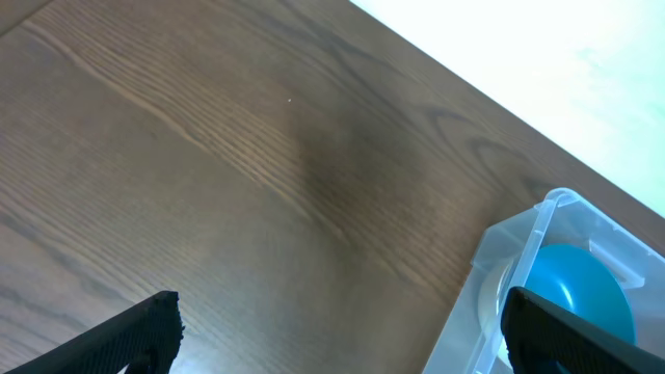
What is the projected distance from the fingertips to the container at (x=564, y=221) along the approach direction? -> about 28.1 centimetres
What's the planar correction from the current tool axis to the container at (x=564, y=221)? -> right by 28.3 centimetres, down by 14.7 centimetres
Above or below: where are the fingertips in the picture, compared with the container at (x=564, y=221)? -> below
